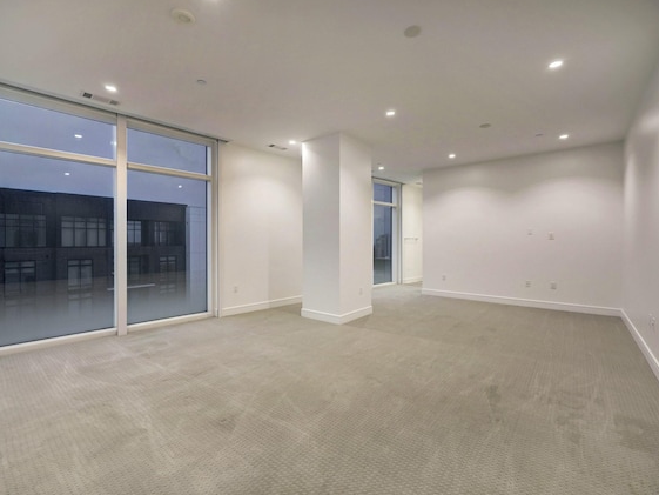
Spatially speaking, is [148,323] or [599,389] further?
[148,323]

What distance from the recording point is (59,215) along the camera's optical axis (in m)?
3.79

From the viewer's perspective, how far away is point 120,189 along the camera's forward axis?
4.16 meters

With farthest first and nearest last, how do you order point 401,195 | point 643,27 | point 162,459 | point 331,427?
point 401,195
point 643,27
point 331,427
point 162,459

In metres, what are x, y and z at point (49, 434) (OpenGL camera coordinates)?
(-1.85, -1.23, -2.01)

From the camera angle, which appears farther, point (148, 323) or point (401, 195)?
point (401, 195)

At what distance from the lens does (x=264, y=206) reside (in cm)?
588

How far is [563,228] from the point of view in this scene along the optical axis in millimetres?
5873

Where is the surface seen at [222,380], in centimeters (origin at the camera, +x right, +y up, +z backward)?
(-98, -121, -283)

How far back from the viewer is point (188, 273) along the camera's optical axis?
511cm

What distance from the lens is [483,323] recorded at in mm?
4903

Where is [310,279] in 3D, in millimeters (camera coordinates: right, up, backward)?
(-316, -517, -5114)

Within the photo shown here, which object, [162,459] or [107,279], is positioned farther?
[107,279]

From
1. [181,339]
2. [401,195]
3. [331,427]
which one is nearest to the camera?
[331,427]

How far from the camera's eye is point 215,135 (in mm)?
4968

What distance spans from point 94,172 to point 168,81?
1.82 meters

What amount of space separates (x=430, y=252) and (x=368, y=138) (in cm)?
350

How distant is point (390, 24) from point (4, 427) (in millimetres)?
4002

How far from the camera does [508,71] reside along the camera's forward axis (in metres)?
3.11

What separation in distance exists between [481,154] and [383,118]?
9.62 ft

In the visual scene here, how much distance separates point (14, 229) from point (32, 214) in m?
0.24

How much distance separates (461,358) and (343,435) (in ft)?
6.40

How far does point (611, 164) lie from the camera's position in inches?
215
